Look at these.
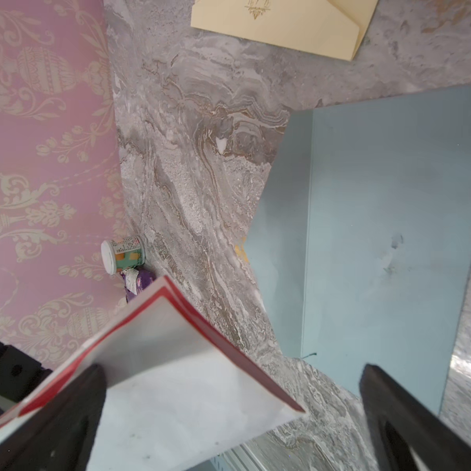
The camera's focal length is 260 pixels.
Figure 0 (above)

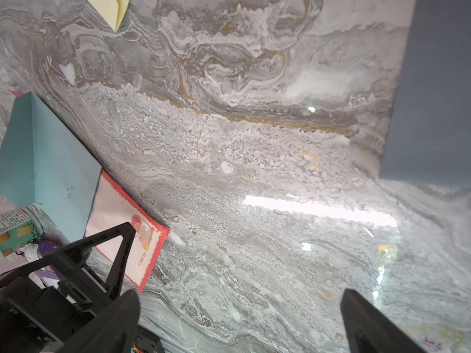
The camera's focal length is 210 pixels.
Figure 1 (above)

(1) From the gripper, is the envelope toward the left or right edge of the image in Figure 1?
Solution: left
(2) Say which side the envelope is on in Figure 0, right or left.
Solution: right
